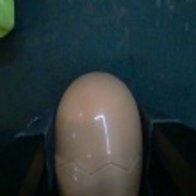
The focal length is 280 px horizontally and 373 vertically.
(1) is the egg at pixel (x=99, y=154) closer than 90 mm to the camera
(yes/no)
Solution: no
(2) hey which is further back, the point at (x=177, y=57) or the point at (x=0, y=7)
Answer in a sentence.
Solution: The point at (x=177, y=57) is deeper.
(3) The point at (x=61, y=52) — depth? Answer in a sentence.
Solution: The camera is 152 mm from the point at (x=61, y=52).
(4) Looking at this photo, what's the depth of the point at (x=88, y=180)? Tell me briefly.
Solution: Around 115 mm.
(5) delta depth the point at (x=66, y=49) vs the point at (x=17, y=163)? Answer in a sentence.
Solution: The gap is 61 mm.
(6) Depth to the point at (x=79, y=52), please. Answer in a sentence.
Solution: It's roughly 153 mm from the lens.
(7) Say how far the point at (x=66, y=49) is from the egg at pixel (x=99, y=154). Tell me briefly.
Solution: 56 mm
